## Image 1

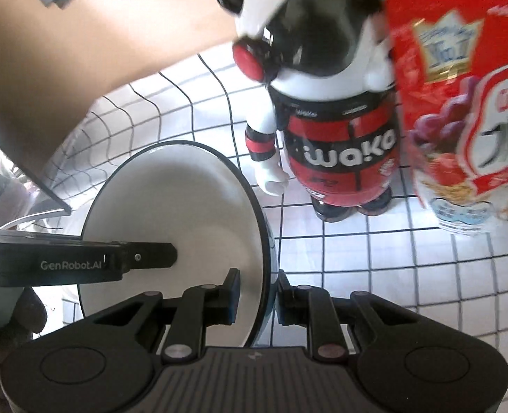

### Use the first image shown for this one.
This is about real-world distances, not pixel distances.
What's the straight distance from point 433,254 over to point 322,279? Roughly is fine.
Roughly 12 centimetres

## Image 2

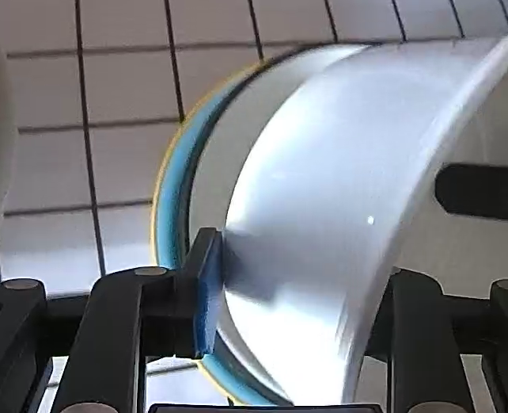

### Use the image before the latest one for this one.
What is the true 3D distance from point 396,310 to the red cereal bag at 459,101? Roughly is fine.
Roughly 12 centimetres

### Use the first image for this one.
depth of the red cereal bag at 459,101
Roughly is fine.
Roughly 10 centimetres

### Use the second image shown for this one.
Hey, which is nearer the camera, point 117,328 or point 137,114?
Point 117,328

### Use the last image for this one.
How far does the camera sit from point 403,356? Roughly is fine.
Roughly 8 centimetres

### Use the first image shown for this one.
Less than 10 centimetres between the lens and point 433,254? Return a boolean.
False

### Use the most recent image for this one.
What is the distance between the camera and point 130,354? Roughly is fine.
Roughly 8 centimetres

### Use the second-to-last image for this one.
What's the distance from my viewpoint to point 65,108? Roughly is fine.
Roughly 30 centimetres

